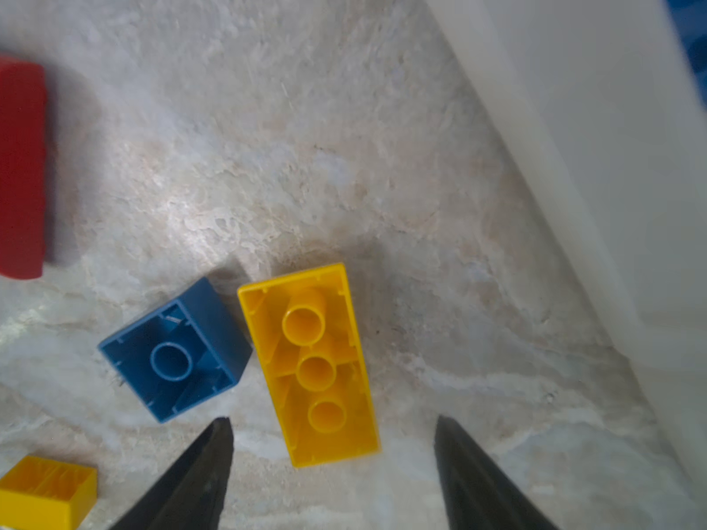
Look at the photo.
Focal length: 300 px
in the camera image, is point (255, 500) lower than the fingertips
yes

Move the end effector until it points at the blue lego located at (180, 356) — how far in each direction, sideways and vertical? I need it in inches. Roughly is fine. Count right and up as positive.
[-2, +1]

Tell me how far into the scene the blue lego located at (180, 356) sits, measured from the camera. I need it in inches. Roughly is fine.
4

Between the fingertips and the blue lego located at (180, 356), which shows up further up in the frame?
the blue lego located at (180, 356)

